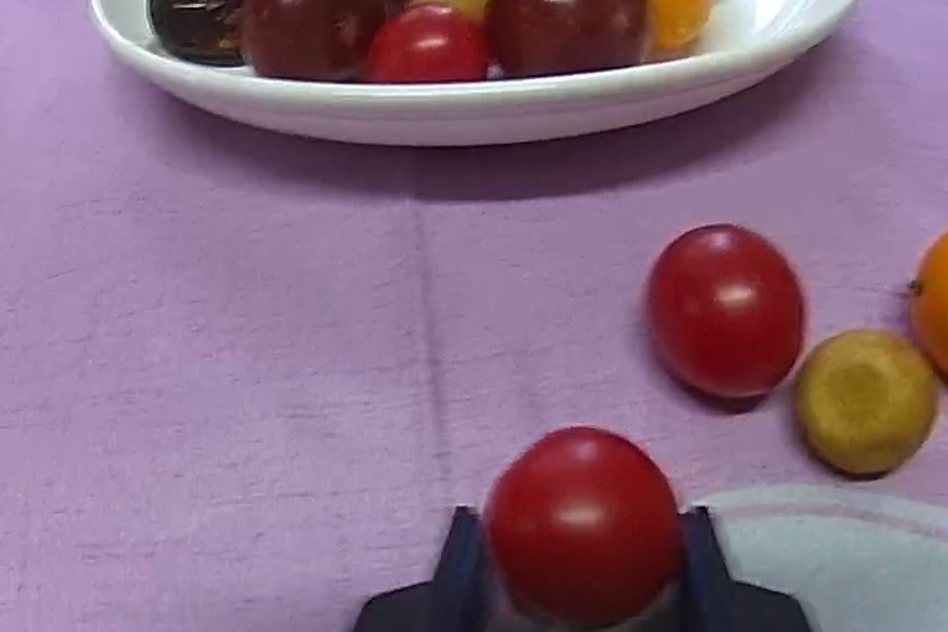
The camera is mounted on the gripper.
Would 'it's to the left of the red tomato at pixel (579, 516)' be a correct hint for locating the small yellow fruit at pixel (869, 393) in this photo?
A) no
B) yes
A
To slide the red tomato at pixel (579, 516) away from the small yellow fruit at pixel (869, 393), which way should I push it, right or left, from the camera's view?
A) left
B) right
A
